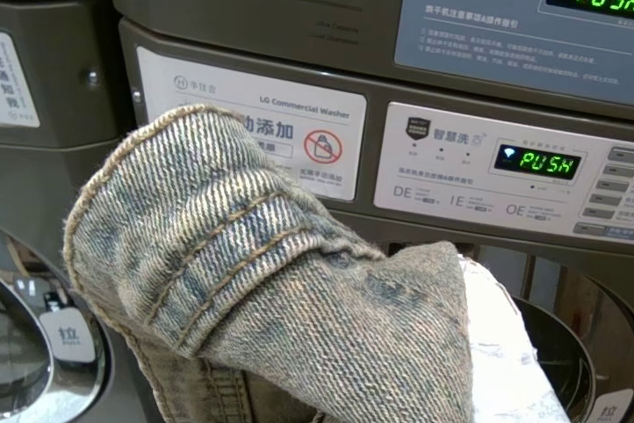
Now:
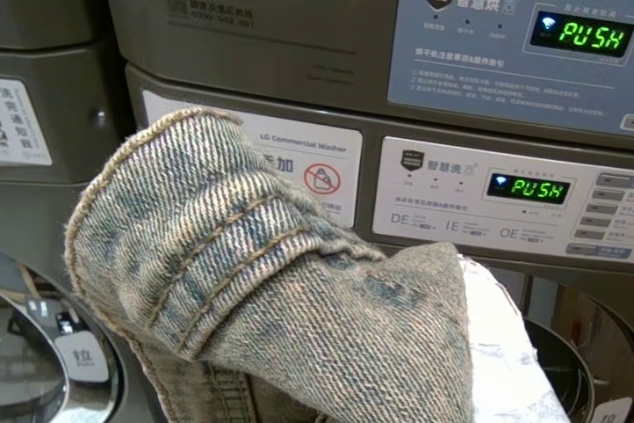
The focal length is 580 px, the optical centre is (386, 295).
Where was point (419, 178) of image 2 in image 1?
[424, 148]
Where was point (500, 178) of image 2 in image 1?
[509, 149]
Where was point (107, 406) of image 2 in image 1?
[92, 390]
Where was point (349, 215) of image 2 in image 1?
[350, 186]
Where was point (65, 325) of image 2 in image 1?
[53, 305]
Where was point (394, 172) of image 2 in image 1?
[399, 141]
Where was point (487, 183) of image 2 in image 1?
[495, 155]
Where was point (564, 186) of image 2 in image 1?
[574, 161]
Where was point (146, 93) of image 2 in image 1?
[140, 50]
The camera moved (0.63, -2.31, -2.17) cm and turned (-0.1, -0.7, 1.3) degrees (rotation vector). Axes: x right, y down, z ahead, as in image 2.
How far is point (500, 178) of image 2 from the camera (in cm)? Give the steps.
Same point in image 1: (509, 149)
Lens distortion: small
With the camera's turn undone = (509, 149) rotated by (0.1, 0.7, -1.3) degrees = (513, 145)
Shift in y = 145 − 178 = -33 px
Pixels from centre = 145 − 295 = -150 px
Depth = (focal length × move down − pixels from centre × move ahead) / shift = (580 × (-2.31) − (-150) × (-2.17)) / (-33) = (-1339.8 − 325.5) / (-33) = -1665.3 / (-33) = 50.5 cm
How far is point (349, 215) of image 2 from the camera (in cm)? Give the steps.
Same point in image 1: (350, 186)
Lens distortion: small
With the camera's turn undone = (350, 186) rotated by (0.1, 0.7, -1.3) degrees = (355, 186)
Shift in y = 186 − 215 = -29 px
Pixels from centre = 186 − 295 = -109 px
Depth = (focal length × move down − pixels from centre × move ahead) / shift = (580 × (-2.31) − (-109) × (-2.17)) / (-29) = (-1339.8 − 236.53) / (-29) = -1576.33 / (-29) = 54.4 cm
